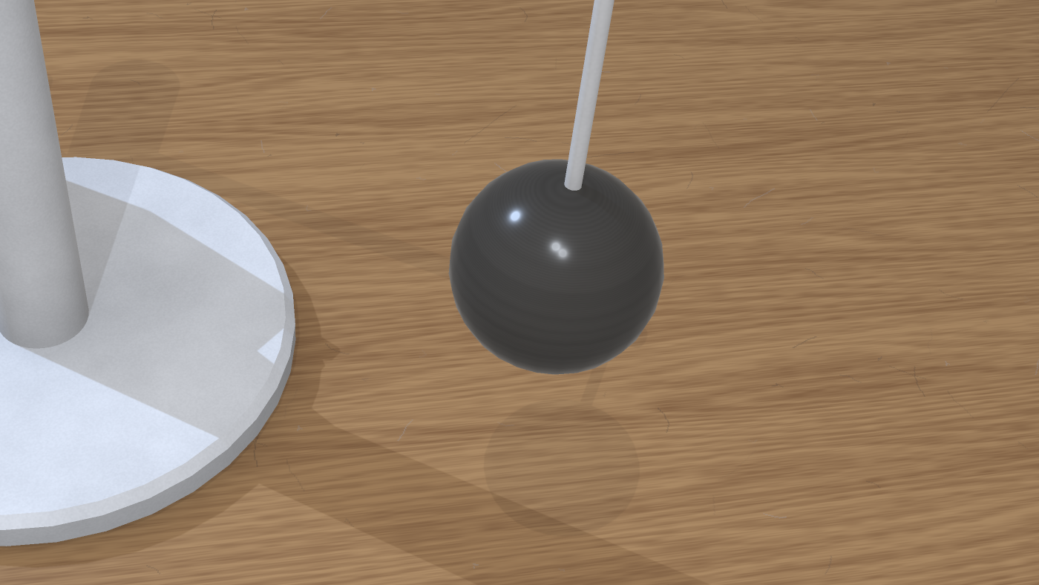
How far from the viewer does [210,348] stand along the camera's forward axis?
0.44 metres

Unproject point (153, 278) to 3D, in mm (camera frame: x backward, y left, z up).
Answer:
(-461, 120, 5)

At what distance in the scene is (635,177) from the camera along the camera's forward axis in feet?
1.77

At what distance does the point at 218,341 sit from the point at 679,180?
19.3 cm

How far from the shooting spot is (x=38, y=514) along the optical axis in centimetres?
39.6

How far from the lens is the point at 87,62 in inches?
21.88

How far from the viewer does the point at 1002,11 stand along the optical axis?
25.43 inches

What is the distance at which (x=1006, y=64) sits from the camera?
0.62 metres

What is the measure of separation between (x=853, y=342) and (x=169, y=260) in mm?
235

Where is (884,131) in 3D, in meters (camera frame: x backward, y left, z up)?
(-0.576, -0.149, 0.066)

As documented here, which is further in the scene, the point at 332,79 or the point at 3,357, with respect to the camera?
the point at 332,79

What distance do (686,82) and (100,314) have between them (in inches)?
10.31

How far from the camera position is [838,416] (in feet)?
1.54

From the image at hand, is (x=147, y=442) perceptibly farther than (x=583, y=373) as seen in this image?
No

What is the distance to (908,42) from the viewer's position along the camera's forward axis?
0.62 m

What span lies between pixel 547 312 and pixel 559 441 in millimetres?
192

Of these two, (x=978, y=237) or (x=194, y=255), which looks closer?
(x=194, y=255)
